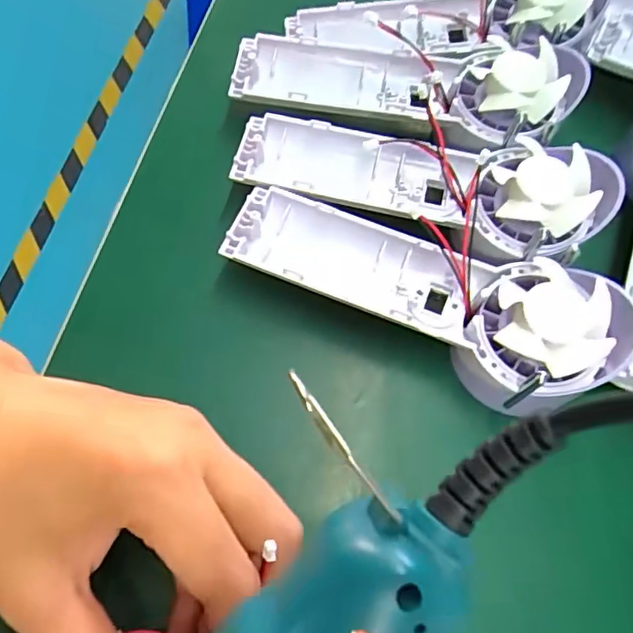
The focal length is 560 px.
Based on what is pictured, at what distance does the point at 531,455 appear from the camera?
0.382 feet

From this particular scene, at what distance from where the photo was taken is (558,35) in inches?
11.61

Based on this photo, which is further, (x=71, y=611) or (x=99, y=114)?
(x=99, y=114)

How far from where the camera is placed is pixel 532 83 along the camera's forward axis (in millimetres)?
280

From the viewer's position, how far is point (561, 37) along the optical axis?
0.304 meters

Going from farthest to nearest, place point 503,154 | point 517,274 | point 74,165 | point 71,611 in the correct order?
point 74,165 → point 503,154 → point 517,274 → point 71,611

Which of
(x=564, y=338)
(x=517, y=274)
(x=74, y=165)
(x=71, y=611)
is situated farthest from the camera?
(x=74, y=165)

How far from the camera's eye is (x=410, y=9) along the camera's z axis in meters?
0.323

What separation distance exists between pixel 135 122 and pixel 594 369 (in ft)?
4.149

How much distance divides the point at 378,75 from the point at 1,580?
285 mm

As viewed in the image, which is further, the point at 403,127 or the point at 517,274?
the point at 403,127

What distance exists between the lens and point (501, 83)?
0.915ft

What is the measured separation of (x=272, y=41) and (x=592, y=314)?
0.707 feet

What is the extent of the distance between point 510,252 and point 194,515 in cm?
18.0

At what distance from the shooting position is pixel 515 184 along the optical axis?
0.257 m

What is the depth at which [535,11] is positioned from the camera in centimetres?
30.0

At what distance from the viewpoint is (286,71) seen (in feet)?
1.016

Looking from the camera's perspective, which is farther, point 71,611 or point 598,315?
point 598,315

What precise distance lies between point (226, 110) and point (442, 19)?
139 millimetres

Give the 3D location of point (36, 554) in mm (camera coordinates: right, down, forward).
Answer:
(-86, 73, 172)

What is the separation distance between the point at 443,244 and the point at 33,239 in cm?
110.8

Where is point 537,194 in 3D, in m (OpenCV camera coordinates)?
(0.099, -0.055, 0.253)

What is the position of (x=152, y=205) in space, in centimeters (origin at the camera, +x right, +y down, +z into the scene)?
(-10.0, -6.7, 34.2)
